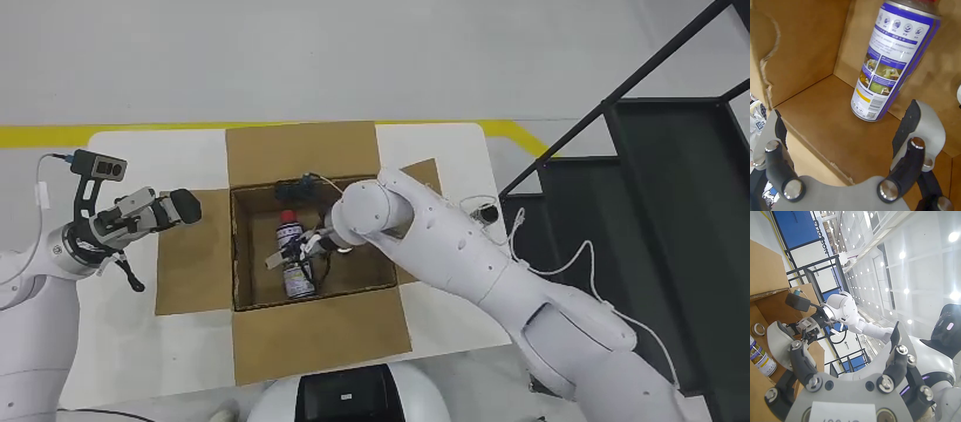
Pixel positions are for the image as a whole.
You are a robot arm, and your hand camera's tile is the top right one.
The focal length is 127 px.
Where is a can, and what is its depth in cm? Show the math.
Pixel: (892, 61)
Edge pixels: (874, 26), (923, 54)
Size in the image = √((923 - 874)² + (54 - 26)²) = 56 px
True size ≈ 6.1 cm
Depth = focal length · true size / size in the image = 127 · 6.1 / 56 = 13.8 cm
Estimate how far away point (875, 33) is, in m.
0.136
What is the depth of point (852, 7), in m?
0.188
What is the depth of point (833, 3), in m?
0.162
